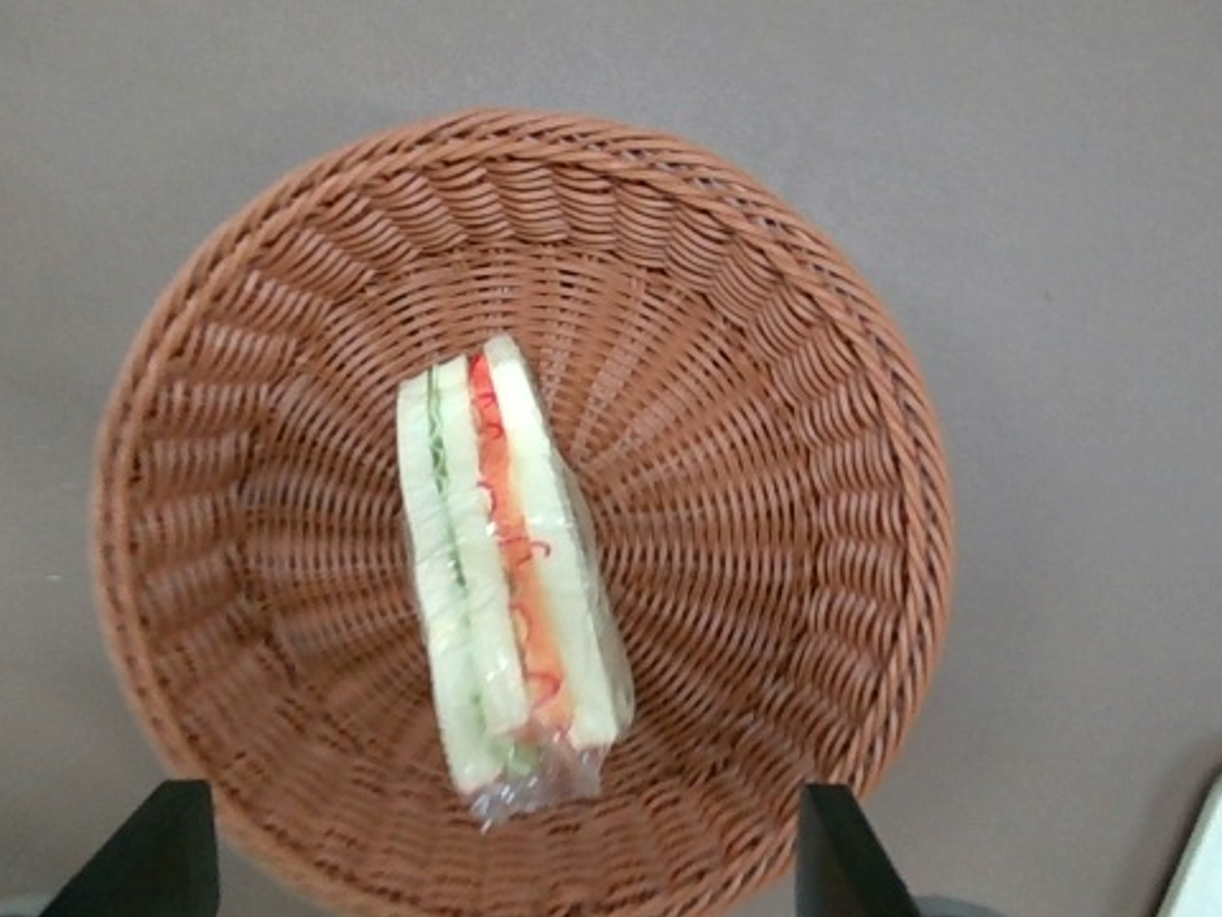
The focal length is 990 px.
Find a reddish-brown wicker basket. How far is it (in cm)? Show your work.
Pixel: (729, 385)
Edge pixels: (226, 826), (819, 233)
Apparent size = sqrt((819 - 226)^2 + (826 - 233)^2) = 839 px
Actual size: about 28.6 cm
Depth = focal length * actual size / apparent size = 990 * 28.6 / 839 = 33.7 cm
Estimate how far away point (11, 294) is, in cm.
38.0
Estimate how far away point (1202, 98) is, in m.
0.357
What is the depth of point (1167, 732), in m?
0.393
